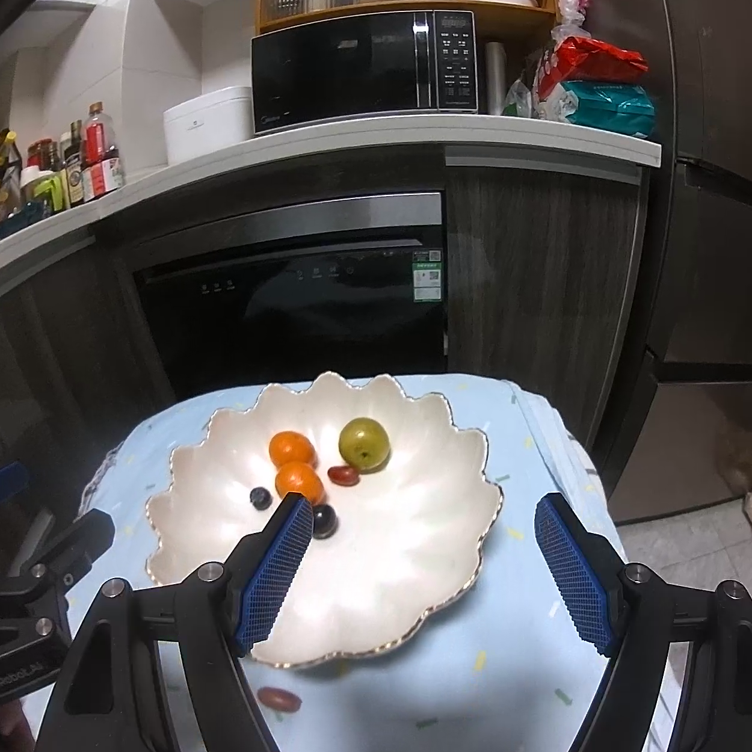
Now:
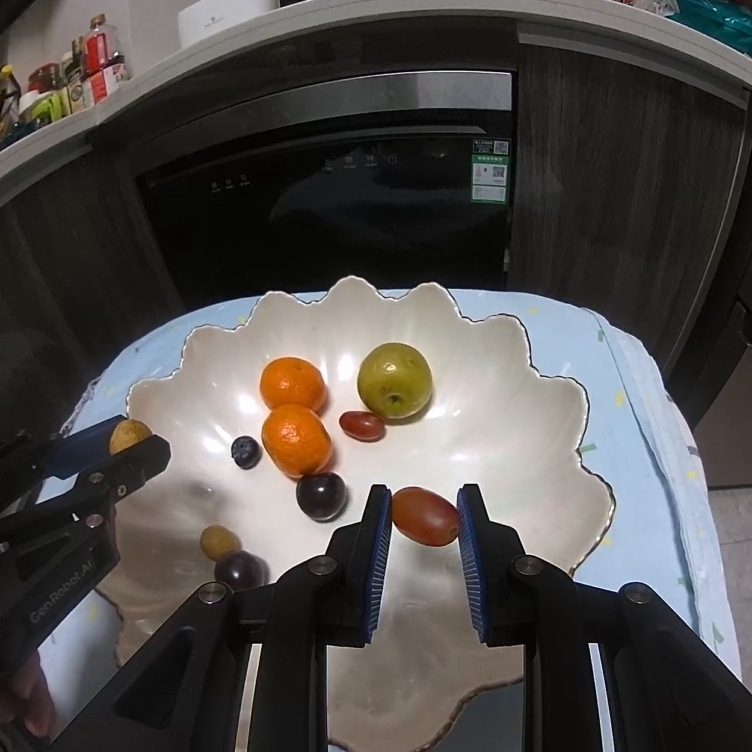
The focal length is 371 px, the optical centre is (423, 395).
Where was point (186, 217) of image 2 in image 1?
[177, 312]
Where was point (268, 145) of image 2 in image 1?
[249, 256]
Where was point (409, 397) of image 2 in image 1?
[375, 453]
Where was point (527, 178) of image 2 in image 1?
[457, 274]
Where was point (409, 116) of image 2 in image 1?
[361, 234]
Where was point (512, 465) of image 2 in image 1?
[445, 490]
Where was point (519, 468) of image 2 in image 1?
[450, 491]
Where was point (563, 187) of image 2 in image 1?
[486, 280]
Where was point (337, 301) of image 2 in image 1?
[318, 391]
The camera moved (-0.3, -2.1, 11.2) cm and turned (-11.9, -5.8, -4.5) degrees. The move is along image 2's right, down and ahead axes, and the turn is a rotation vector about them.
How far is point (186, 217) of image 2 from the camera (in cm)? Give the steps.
Same point in image 1: (177, 312)
Lens distortion: too large to triangulate
Estimated depth ≈ 45.8 cm
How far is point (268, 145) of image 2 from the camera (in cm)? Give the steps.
Same point in image 1: (249, 256)
Lens distortion: too large to triangulate
Estimated depth ≈ 37.7 cm
